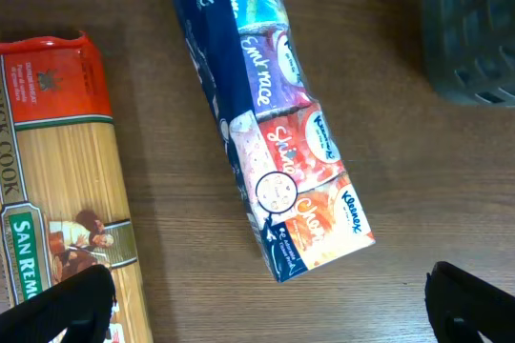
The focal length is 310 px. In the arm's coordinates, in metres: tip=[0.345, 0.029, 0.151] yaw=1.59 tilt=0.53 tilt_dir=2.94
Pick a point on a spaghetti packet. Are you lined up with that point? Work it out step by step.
Spaghetti packet: pixel (57, 191)
Spot straight below the gripper: (254, 232)
Offset right in the picture ≈ -0.133 m
Offset up in the picture ≈ 0.026 m
Picture right, in the arm's axes = (cos(yaw), sin(yaw)) = (cos(1.59), sin(1.59)) = (-0.019, 1.000)
Picture up, in the arm's axes = (-sin(yaw), cos(yaw)) = (-1.000, -0.019)
Move = offset right × picture right + offset up × picture up = -0.133 × (-0.019, 1.000) + 0.026 × (-1.000, -0.019) = (-0.023, -0.133) m
New position = tip + move = (0.345, 0.029) + (-0.023, -0.133) = (0.322, -0.104) m
Distance to move = √((-0.023)² + (-0.133)²) = 0.135 m
Lined up (within 0.02 m)? 0.135 ≥ 0.02, so no
